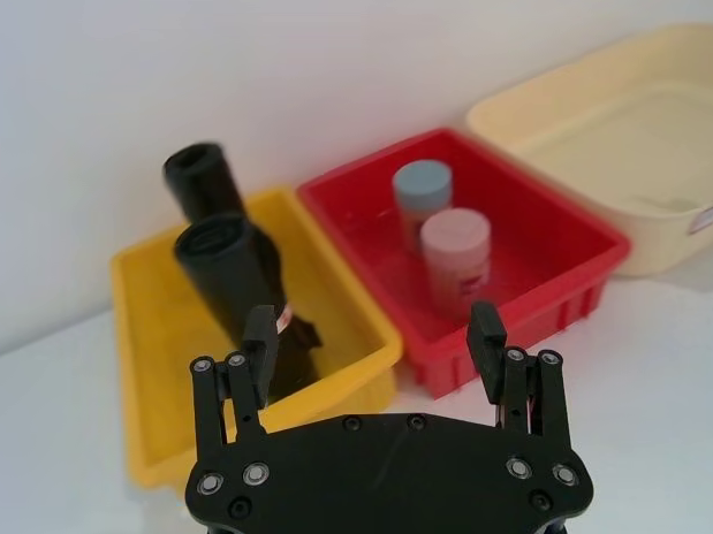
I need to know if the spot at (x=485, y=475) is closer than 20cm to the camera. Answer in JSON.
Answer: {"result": true}
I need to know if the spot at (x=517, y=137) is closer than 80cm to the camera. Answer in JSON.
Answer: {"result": true}
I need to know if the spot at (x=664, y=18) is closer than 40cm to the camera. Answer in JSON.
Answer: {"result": false}
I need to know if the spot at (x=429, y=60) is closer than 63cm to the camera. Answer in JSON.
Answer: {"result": true}
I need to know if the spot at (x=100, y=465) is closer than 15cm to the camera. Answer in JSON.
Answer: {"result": false}
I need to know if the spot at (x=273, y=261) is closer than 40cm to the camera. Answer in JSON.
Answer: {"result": true}
